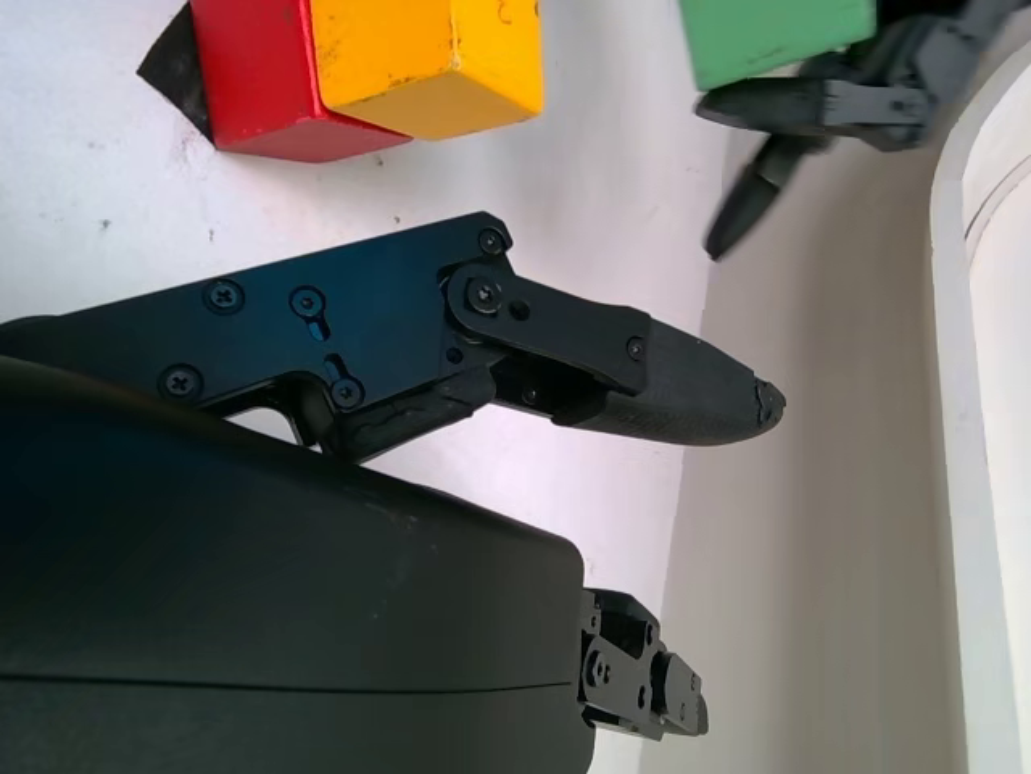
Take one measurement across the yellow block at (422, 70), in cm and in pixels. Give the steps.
Actual size ≈ 6.5 cm
Endpoints: (318, 70), (542, 70)
Apparent size = 542 − 318 = 224 px
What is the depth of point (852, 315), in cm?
87.6
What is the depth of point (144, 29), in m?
0.181
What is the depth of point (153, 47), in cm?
18.3
